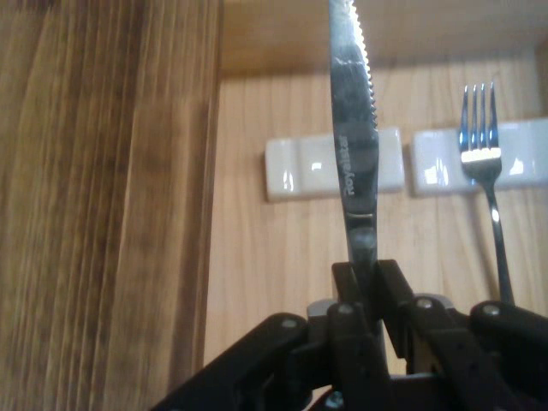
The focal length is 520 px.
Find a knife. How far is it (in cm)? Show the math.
Position in the image: (353, 103)
Opposite edges: (334, 136), (376, 133)
Size in the image = sqrt((376 - 334)**2 + (136 - 133)**2) = 42 px
Real size ~ 1.4 cm
Depth = focal length * real size / size in the image = 520 * 1.4 / 42 = 17.3 cm
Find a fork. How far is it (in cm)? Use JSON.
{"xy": [480, 150], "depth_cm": 36.7}
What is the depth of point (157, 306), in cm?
28.0
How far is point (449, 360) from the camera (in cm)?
10.4
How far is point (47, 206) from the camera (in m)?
0.309
